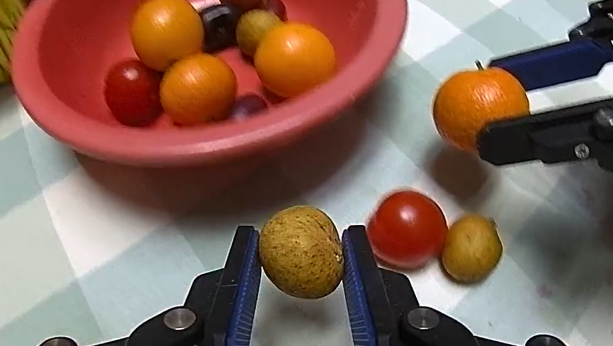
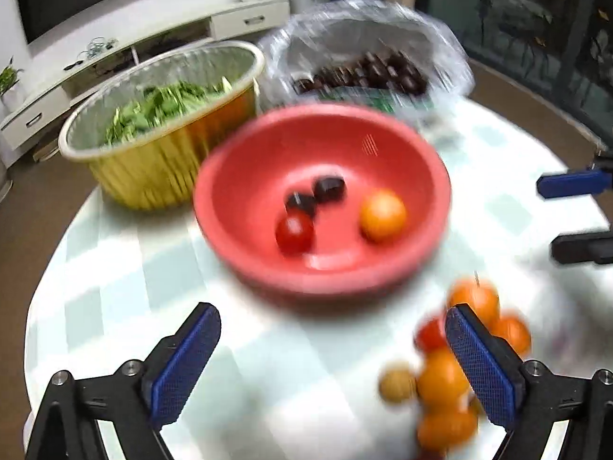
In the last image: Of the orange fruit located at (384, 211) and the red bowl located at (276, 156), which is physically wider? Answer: the red bowl
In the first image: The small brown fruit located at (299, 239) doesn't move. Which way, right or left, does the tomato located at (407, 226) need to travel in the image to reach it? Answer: left
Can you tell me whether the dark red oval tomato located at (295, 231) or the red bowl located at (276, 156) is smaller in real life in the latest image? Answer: the dark red oval tomato
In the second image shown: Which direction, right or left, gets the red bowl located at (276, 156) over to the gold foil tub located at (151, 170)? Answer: left
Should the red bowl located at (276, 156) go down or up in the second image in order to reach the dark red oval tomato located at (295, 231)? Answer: down
